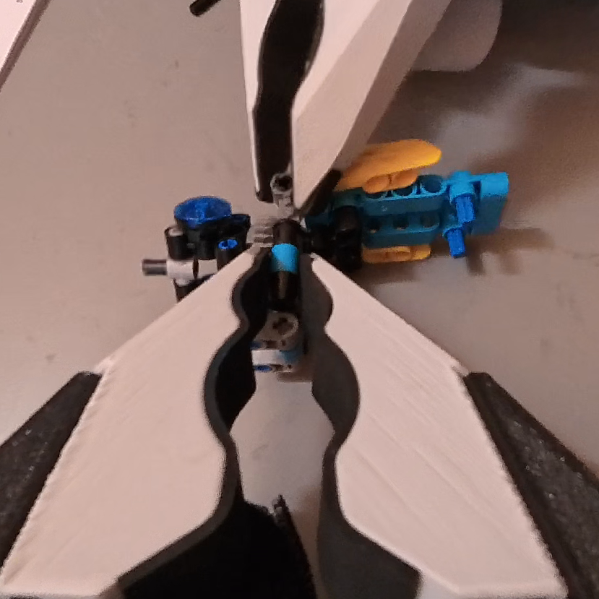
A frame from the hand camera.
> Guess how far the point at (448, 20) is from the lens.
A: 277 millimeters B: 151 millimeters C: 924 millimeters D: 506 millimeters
B: 151 millimeters
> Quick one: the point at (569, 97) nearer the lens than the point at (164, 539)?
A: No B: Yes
A: No
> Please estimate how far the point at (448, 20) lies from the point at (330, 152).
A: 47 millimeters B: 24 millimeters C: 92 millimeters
A: 47 millimeters
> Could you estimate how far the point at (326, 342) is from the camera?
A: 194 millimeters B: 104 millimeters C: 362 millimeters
B: 104 millimeters
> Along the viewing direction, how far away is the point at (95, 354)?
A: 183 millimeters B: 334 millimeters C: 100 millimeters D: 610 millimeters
A: 183 millimeters
